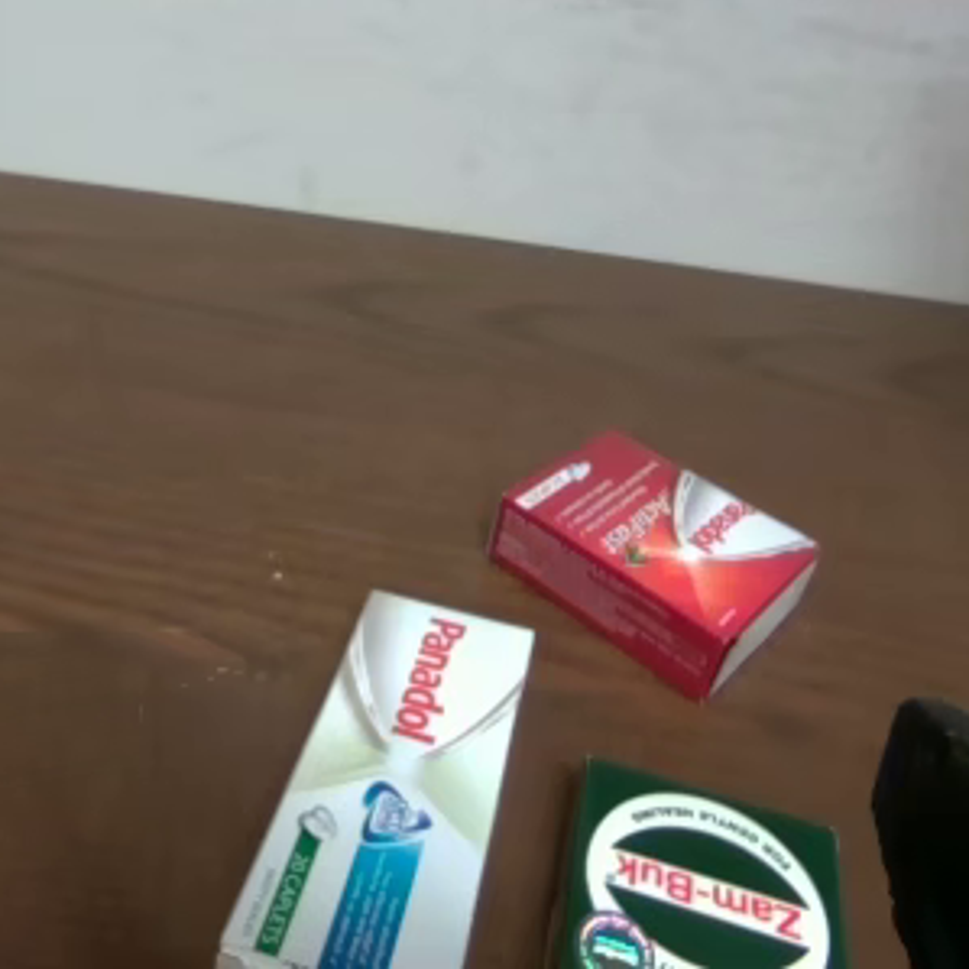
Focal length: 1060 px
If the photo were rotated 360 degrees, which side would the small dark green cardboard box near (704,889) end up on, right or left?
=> right
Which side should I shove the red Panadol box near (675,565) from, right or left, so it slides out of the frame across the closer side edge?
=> left
